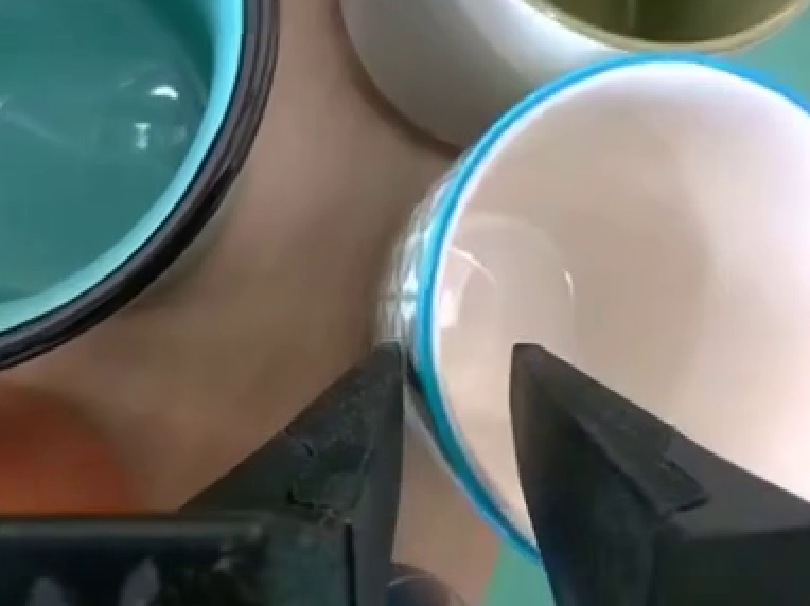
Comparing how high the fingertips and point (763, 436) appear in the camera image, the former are higher.
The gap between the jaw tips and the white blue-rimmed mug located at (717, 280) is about 71 mm.
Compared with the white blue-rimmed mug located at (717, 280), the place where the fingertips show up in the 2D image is lower.
